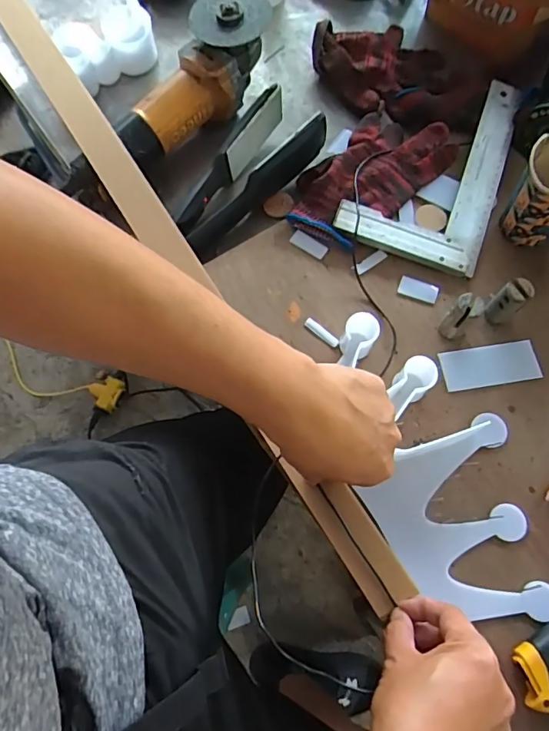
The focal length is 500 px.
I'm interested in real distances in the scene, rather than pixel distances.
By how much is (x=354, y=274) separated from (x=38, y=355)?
3.395ft

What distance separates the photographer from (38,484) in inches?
15.29

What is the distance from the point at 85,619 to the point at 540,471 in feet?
1.269

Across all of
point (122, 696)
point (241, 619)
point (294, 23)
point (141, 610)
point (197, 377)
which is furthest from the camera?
point (241, 619)

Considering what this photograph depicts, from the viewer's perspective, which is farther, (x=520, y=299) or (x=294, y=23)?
(x=294, y=23)

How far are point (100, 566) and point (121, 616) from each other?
0.125 feet

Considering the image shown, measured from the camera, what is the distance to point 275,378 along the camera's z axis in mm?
291

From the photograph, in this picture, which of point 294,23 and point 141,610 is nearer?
point 141,610

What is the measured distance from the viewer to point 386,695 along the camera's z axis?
0.312 m

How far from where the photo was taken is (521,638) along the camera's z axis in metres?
0.393

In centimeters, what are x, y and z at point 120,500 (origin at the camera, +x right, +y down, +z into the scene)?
(-12.6, 11.0, 40.5)

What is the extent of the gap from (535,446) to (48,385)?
1115mm

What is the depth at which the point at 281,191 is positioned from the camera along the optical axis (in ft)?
1.834

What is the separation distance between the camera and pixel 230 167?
1.783ft

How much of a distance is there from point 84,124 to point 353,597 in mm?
1017

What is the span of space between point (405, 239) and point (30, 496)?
41.5 cm

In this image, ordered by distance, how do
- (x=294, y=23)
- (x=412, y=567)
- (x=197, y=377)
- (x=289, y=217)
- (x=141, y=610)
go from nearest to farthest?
(x=197, y=377)
(x=141, y=610)
(x=412, y=567)
(x=289, y=217)
(x=294, y=23)

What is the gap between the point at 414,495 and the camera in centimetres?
42.8

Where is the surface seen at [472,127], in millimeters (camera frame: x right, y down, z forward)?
(222, -267, 556)

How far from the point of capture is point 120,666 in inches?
12.80

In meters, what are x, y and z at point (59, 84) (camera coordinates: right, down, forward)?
(-0.227, -0.297, 0.523)

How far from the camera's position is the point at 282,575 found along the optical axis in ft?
3.664

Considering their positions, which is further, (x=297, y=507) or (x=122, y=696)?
(x=297, y=507)
